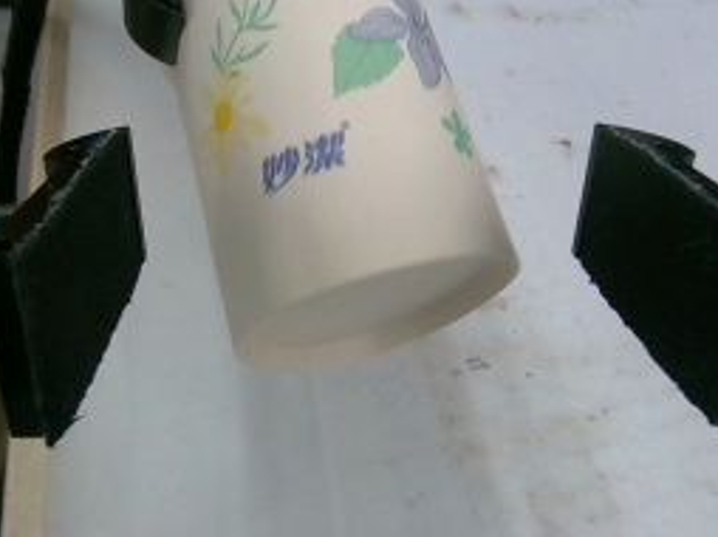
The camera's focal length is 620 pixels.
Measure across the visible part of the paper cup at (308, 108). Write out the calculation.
Real span ≈ 4.7 cm
Opposite edges: (191, 149), (442, 63)
Span in the image = √((442 − 191)² + (149 − 63)²) = 265 px
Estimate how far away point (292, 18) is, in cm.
10.3
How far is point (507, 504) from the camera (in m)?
0.212
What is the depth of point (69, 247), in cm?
7.7
